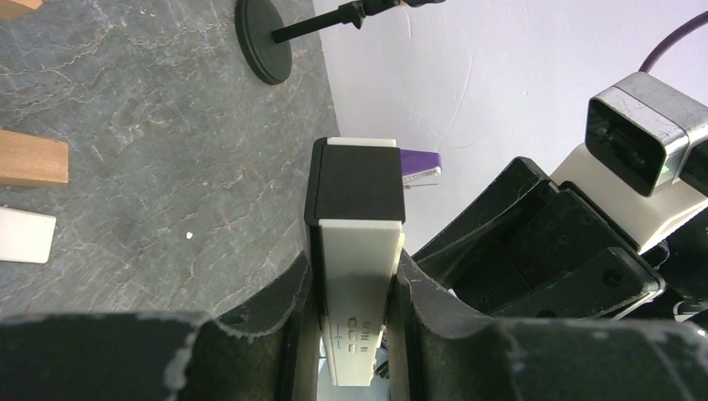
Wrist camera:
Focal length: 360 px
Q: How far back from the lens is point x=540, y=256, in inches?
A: 7.5 in, roughly.
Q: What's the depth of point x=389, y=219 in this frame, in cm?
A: Roughly 8.2 cm from the viewpoint.
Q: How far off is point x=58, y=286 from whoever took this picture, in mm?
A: Close to 219 mm.
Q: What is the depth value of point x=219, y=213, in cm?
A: Roughly 36.7 cm from the viewpoint.
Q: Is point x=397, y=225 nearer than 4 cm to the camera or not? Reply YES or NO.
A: NO.
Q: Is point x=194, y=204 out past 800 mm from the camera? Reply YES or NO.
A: NO.
